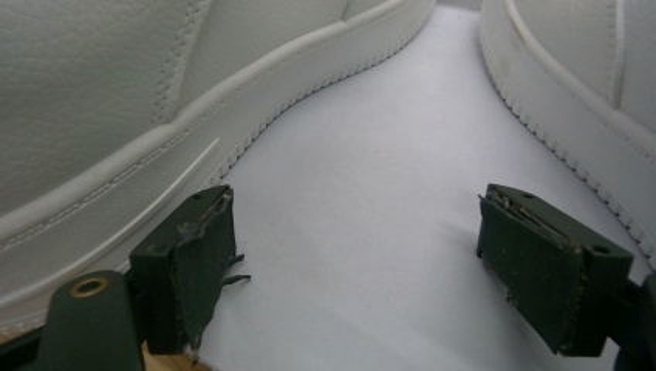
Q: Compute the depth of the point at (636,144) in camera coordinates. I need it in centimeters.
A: 9.9
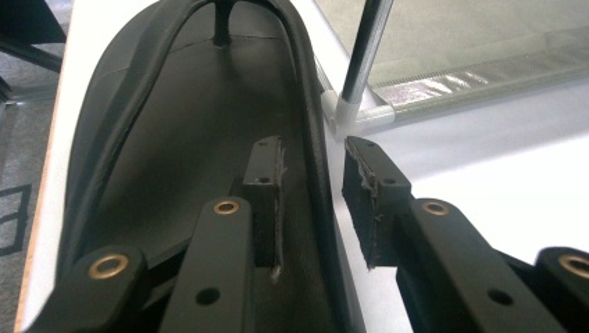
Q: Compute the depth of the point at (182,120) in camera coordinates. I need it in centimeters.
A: 17.4
